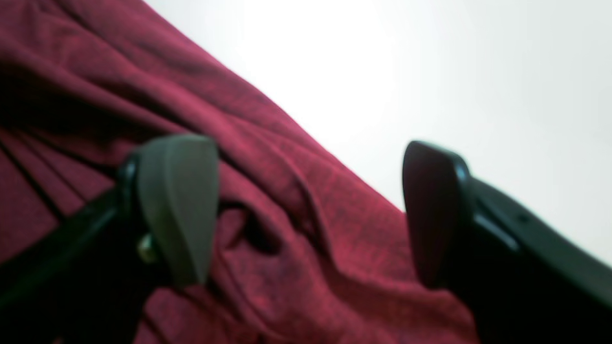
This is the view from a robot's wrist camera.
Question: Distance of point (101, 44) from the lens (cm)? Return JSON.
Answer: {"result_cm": 19}

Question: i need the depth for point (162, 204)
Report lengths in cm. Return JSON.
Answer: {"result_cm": 7}

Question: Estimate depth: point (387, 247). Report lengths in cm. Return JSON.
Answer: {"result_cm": 18}

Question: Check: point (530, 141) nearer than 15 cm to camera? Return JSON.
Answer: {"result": false}

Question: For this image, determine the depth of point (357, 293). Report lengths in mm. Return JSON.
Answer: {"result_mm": 170}

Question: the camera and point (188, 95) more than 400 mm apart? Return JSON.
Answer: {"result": false}

